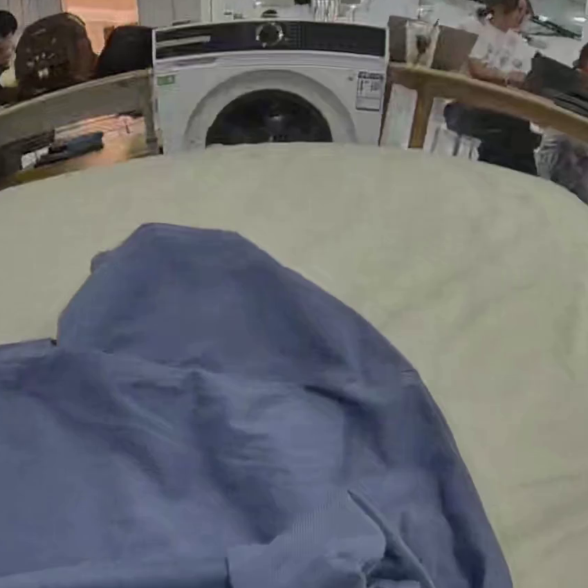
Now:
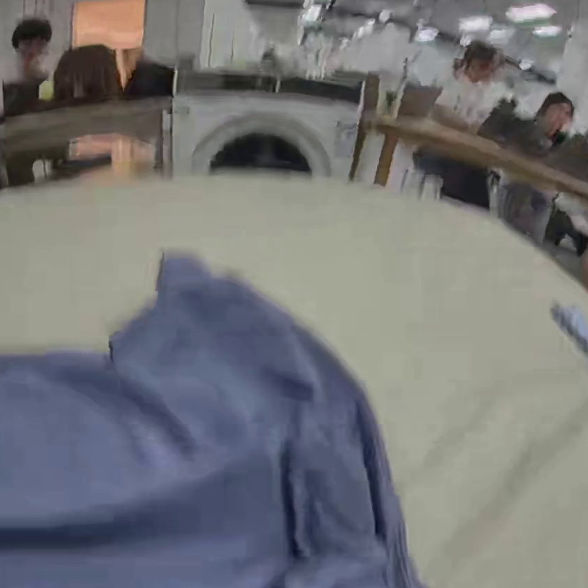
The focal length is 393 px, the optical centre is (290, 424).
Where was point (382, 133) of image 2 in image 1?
[414, 86]
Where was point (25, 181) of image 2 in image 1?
[10, 178]
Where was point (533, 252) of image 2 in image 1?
out of view
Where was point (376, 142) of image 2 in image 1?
[406, 97]
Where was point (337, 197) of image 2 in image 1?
[372, 169]
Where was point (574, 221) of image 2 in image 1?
out of view
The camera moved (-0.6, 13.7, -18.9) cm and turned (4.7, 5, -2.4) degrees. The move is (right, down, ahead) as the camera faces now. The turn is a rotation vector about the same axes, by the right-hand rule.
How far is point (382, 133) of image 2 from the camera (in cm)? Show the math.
Match in image 1: (414, 86)
Lens distortion: too large to triangulate
Estimated depth ≈ 101.1 cm
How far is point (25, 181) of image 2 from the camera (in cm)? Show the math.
Match in image 1: (10, 178)
Lens distortion: too large to triangulate
Estimated depth ≈ 135.8 cm
